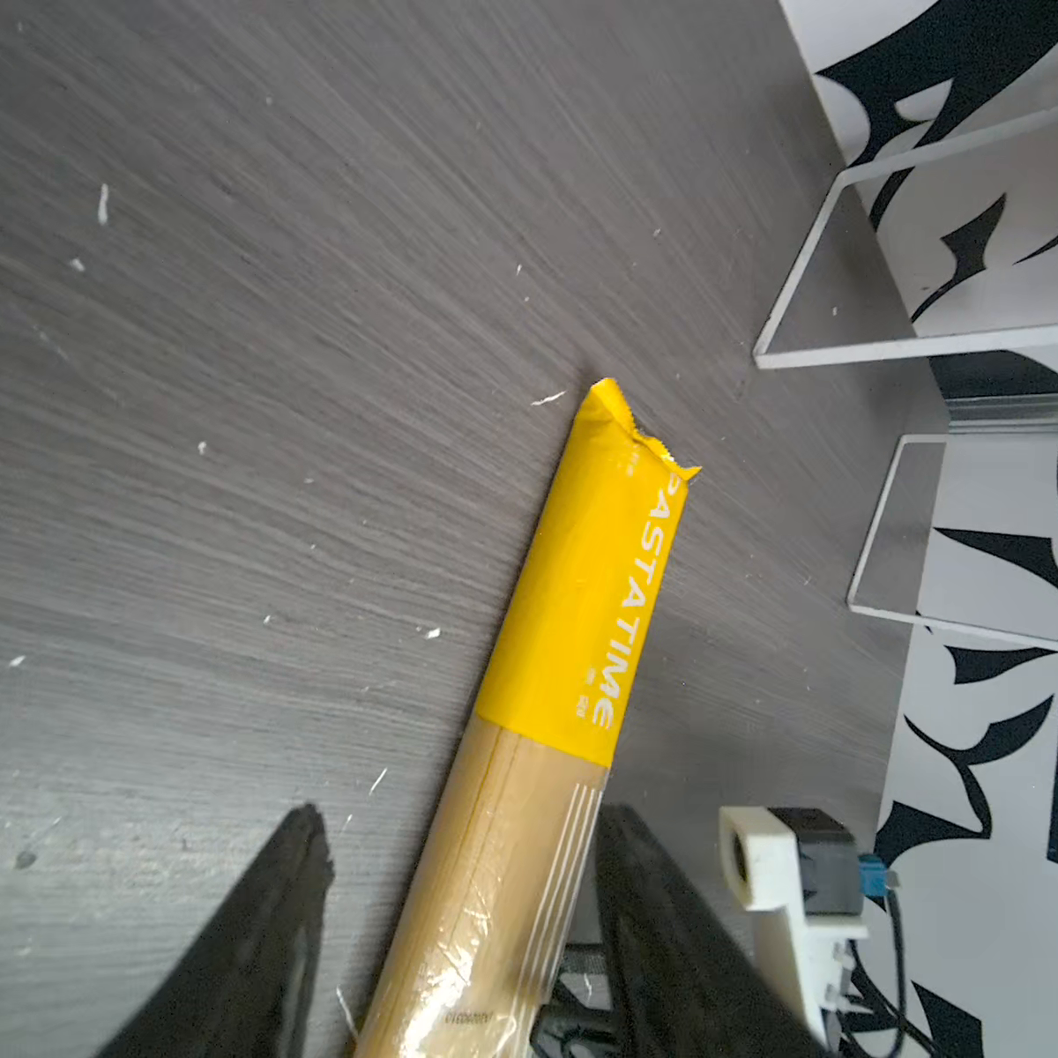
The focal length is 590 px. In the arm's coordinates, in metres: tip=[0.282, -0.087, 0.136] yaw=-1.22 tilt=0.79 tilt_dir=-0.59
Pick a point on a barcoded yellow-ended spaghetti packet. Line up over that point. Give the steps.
Barcoded yellow-ended spaghetti packet: at (573, 633)
Going straight down, the gripper lands at: (207, 663)
Gap right in the picture ≈ 0.145 m
Gap up in the picture ≈ -0.007 m, after correcting for the viewing angle (in raw pixels, the point is above the landing spot)
Picture right, in the arm's axes = (cos(yaw), sin(yaw)) = (cos(-1.22), sin(-1.22)) = (0.344, -0.939)
Picture up, in the arm's axes = (-sin(yaw), cos(yaw)) = (0.939, 0.344)
Move = gap right × picture right + gap up × picture up = 0.145 × (0.344, -0.939) + (-0.007) × (0.939, 0.344) = (0.043, -0.139) m
Goal = tip + move = (0.282, -0.087) + (0.043, -0.139) = (0.325, -0.226) m
Length of the move = √(0.043² + (-0.139)²) = 0.145 m
Lined up already (within 0.02 m)? 0.145 ≥ 0.02, so no
